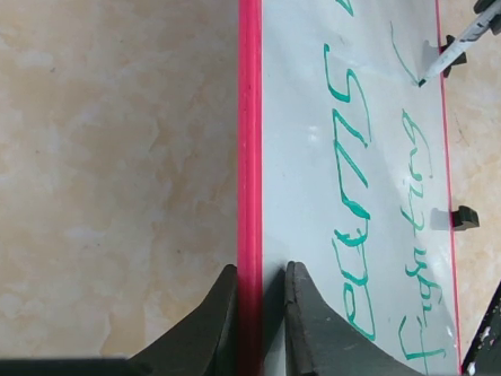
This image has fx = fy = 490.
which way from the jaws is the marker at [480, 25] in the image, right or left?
right

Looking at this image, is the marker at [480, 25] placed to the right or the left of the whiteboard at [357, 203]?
right

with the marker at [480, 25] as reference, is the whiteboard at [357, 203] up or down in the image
down

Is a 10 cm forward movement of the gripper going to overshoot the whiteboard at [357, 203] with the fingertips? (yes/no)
Yes

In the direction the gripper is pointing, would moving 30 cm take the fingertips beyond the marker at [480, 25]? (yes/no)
Yes

